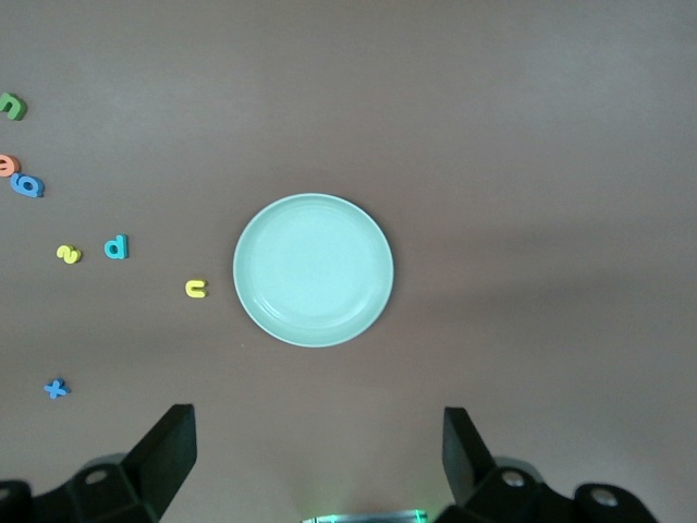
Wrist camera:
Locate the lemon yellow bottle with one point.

Not in the image

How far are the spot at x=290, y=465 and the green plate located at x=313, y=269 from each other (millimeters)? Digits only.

310

